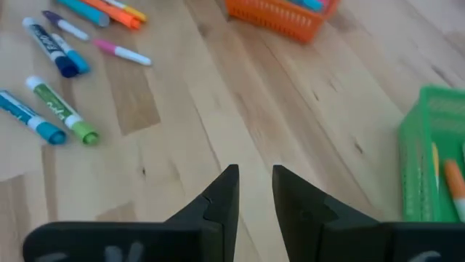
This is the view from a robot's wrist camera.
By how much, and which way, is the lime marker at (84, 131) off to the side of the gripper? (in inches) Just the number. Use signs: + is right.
-6.7
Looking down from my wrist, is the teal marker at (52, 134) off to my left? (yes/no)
yes
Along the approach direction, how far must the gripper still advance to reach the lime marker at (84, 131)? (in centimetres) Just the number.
13.7
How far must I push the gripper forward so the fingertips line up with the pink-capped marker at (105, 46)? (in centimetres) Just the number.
23.1
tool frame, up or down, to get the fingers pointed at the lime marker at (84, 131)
down
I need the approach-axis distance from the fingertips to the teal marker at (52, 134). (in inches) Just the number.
5.3
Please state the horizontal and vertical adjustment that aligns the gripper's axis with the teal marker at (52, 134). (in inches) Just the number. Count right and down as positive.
(-8.0, 1.3)
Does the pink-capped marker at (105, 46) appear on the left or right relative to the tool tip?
left
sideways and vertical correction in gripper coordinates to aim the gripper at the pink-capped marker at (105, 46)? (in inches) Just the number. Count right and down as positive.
(-7.1, -2.1)
